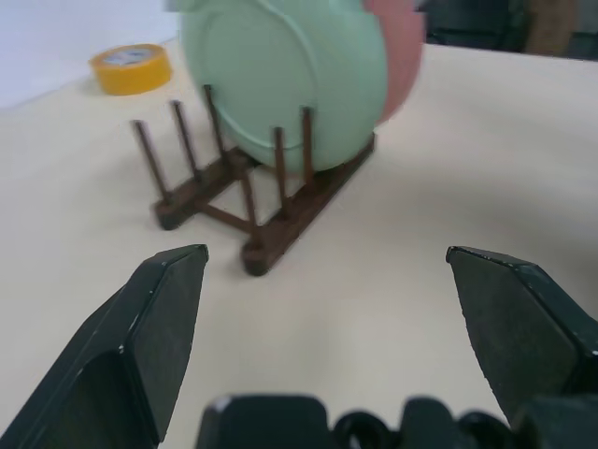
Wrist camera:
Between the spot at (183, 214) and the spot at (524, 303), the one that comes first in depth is the spot at (524, 303).
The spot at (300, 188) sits 322 mm from the camera.
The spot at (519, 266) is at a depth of 78 mm.
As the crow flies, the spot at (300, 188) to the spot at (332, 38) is 124 mm.
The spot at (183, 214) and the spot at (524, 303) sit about 286 mm from each other.
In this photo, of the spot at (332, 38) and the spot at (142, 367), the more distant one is the spot at (332, 38).
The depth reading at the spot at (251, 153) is 341 mm.
